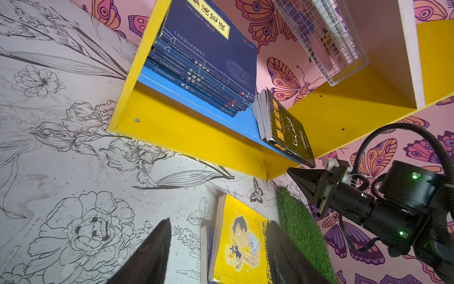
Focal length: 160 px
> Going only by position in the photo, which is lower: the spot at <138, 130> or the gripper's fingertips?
the gripper's fingertips
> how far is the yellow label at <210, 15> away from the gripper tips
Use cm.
30.7 cm
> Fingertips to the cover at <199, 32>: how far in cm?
25.6 cm
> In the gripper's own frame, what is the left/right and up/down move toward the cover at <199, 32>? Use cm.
left: 2.5 cm and up: 11.5 cm
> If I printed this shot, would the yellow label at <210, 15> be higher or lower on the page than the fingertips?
higher
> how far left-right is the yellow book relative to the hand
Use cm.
right: 4.2 cm
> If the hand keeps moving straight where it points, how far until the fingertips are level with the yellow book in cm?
11.1 cm
